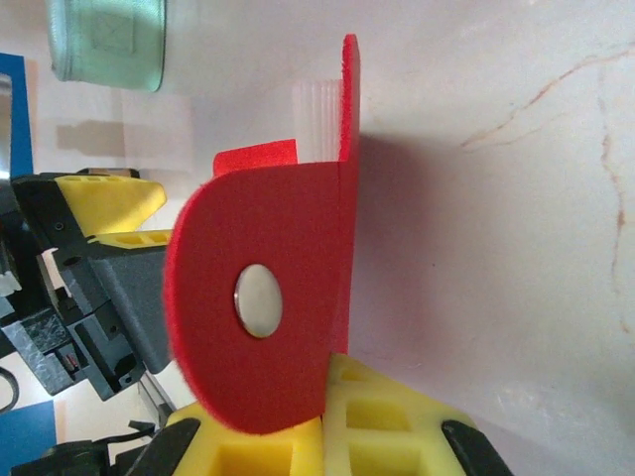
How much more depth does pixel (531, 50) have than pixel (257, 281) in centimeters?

4.0

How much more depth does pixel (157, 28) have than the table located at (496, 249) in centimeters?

26.1

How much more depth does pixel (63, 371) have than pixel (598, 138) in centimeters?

7.9

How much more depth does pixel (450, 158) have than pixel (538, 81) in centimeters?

2.2

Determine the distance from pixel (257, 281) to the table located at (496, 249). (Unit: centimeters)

7.6

